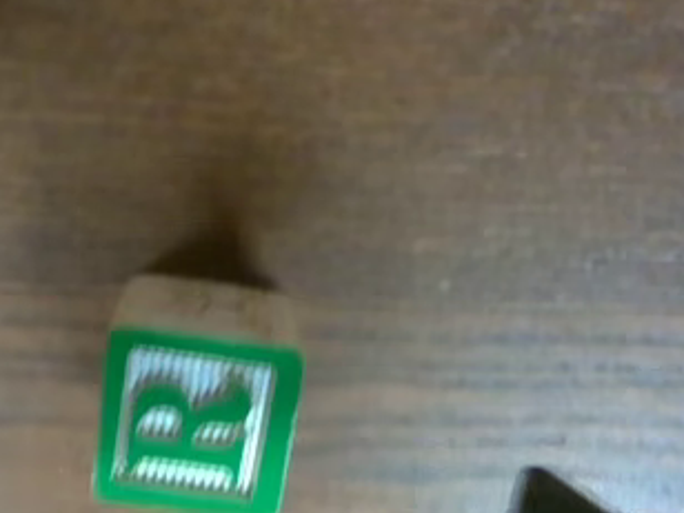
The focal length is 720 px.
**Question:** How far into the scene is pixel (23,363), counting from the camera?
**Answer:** The camera is 13.3 centimeters from pixel (23,363).

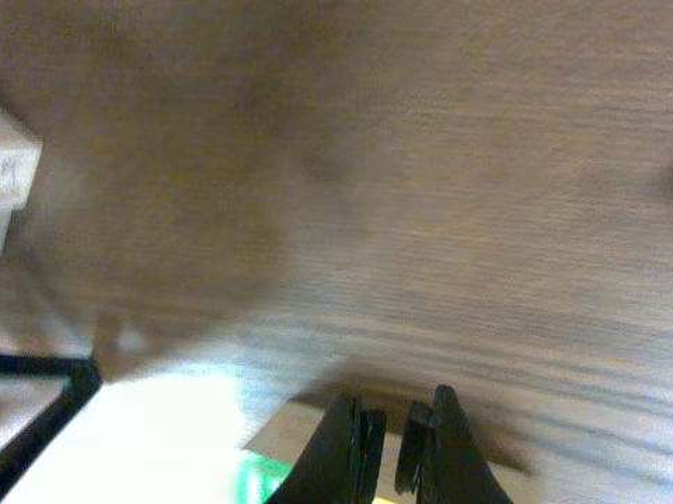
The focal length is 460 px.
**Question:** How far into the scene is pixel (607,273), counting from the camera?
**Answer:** The camera is 11.9 centimeters from pixel (607,273).

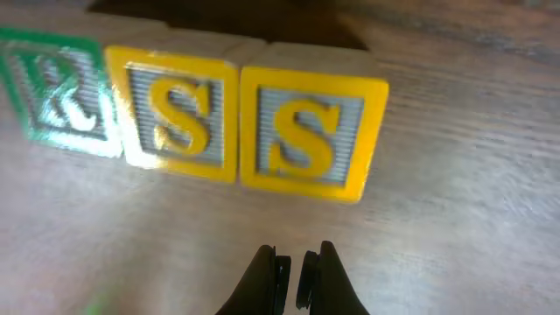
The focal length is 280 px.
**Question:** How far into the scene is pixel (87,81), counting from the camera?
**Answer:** The camera is 6.5 centimeters from pixel (87,81).

